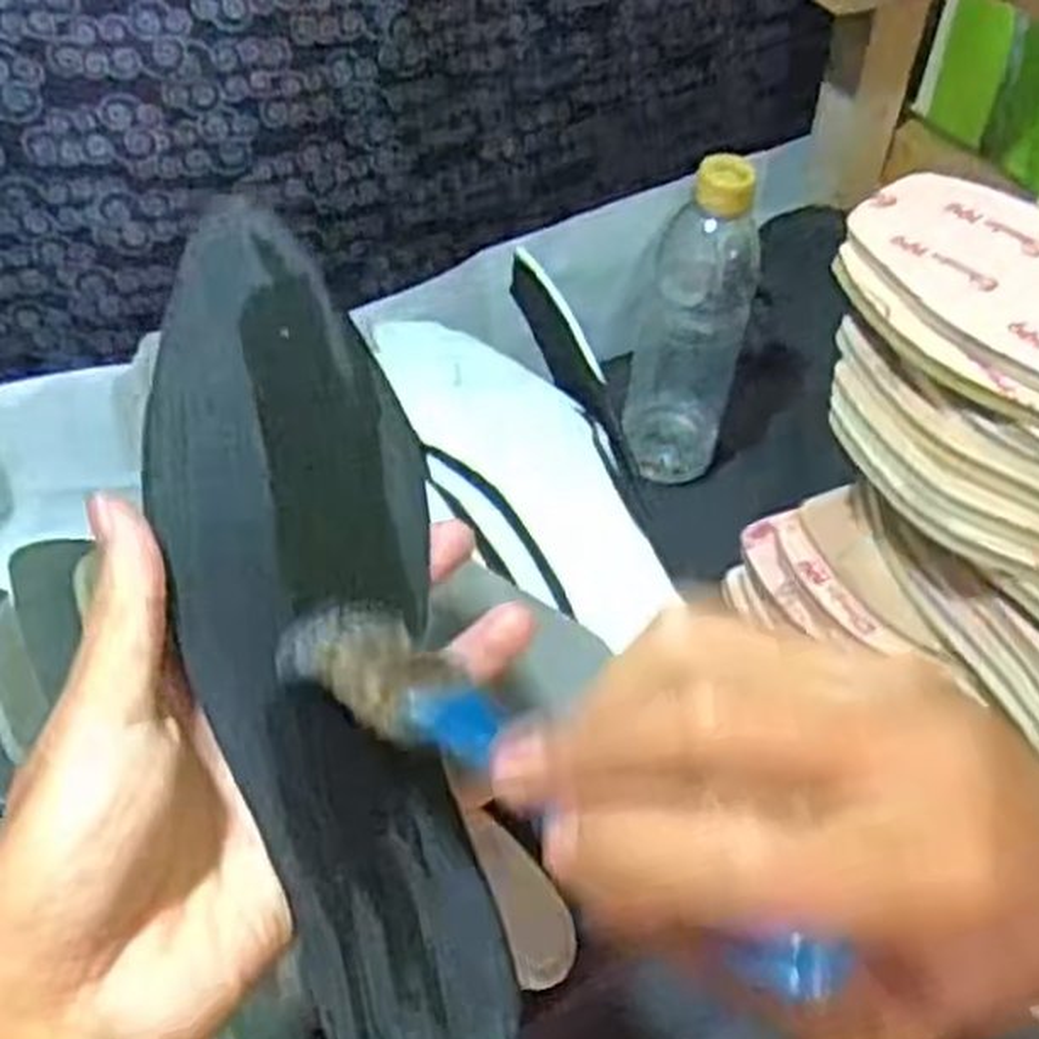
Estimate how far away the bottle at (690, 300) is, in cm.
65.1
